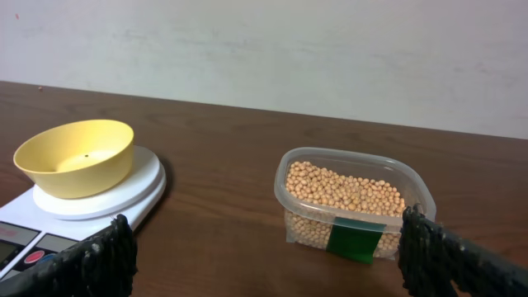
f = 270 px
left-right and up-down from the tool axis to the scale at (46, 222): left 9 inches, down 5 inches
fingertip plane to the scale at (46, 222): 6 inches
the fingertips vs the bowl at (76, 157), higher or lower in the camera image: lower
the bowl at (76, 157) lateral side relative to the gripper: left
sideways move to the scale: left 9 inches
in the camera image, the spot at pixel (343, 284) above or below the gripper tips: below
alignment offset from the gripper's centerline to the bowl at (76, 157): left 9 inches, down 3 inches
